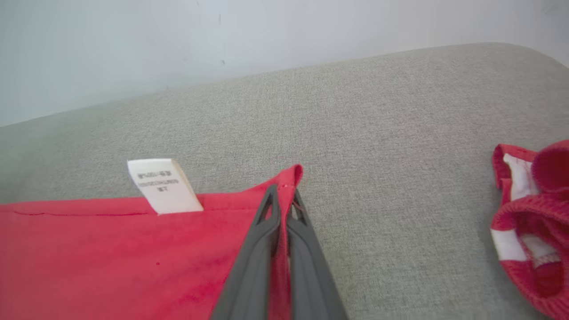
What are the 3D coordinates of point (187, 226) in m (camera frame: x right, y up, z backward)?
(-0.064, -0.045, -0.147)

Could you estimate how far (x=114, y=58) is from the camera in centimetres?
51.1

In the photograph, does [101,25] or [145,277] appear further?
[101,25]

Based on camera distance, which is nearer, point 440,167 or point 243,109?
point 440,167

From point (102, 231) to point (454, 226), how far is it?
242mm

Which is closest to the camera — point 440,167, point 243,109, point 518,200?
point 518,200

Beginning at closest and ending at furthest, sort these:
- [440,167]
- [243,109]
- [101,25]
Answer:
1. [440,167]
2. [243,109]
3. [101,25]

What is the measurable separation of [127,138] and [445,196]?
30.6 centimetres

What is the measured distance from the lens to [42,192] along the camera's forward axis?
216 mm

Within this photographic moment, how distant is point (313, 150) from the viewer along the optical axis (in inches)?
7.47

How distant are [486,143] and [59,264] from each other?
1.090 feet

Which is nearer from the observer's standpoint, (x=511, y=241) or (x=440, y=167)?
(x=511, y=241)

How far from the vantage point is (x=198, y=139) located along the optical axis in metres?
0.22

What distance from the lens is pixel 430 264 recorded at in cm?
12.8

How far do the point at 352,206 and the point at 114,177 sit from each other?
0.718 feet

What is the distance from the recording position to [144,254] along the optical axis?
0.14 meters

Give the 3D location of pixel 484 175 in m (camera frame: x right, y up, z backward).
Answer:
(0.147, -0.012, -0.155)

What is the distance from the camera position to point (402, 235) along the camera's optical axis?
139 mm

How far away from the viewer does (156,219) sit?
153 millimetres

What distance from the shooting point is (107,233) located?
0.15 meters

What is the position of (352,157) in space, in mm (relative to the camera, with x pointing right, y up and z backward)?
(56, 2, -179)

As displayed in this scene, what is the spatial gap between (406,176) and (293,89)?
0.498 feet

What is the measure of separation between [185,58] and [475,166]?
1.910 ft
